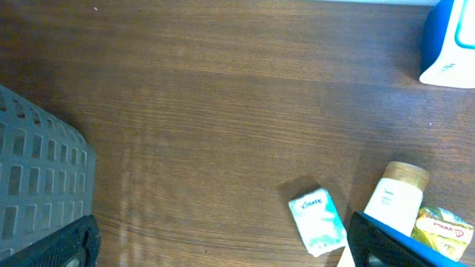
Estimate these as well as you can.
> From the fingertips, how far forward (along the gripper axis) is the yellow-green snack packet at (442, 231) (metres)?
0.158m
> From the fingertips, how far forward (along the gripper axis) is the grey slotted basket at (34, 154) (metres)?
0.154m
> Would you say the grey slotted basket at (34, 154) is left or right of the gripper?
left
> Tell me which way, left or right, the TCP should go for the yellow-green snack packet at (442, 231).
right
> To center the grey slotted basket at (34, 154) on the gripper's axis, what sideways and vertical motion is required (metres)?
left 0.197m, down 0.057m
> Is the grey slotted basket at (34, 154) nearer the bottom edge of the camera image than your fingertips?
no
